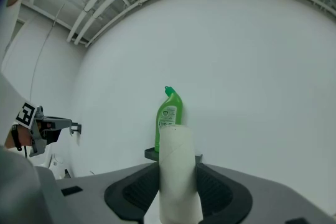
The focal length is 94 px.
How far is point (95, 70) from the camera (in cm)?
73.5
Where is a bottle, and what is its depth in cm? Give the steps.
Position in the image: (169, 113)
Edge pixels: (156, 118), (181, 120)
Span in pixels = sqrt((181 - 156)^2 + (120 - 118)^2) = 25 px
Actual span: about 8.4 cm
Distance from the camera = focal length * actual span / span in pixels = 94 * 8.4 / 25 = 31.6 cm
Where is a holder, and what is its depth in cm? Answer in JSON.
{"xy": [152, 153], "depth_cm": 26.7}
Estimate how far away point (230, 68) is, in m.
0.299
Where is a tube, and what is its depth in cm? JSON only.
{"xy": [177, 163], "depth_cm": 9.5}
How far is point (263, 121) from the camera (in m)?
0.244
